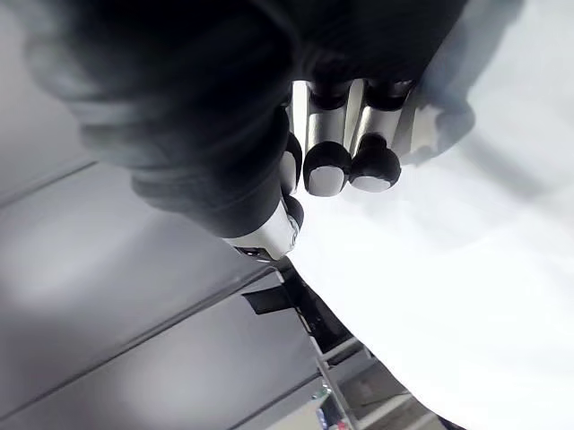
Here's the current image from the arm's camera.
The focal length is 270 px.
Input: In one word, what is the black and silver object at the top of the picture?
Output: Gripper
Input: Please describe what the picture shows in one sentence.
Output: A black robotic gripper with silver-coloured finger segments is positioned over a bright white surface, with large grey panels visible on the left.
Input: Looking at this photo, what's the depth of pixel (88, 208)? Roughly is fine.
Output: 113 cm.
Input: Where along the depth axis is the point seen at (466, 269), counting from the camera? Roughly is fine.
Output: 14 cm.
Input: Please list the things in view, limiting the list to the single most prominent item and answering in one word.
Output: Gripper
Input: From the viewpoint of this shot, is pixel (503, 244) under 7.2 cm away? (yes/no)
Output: No.
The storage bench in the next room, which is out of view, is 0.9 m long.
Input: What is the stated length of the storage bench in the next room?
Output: The storage bench is stated to be 0.9 m long.
